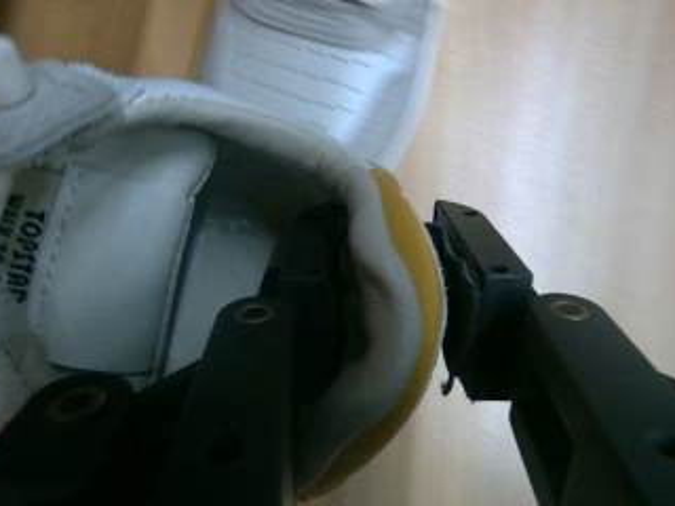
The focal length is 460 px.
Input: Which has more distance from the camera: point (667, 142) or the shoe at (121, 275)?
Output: Point (667, 142).
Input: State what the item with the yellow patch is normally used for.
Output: It is worn on a foot to protect it while walking.
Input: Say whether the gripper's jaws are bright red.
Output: No, the gripper's jaws are black.
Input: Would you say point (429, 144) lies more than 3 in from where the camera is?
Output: Yes.
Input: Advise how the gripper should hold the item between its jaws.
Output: Grip the padded rim firmly but gently so that it doesn't slip or get crushed.
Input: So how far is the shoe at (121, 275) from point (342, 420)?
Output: About 2.5 in.
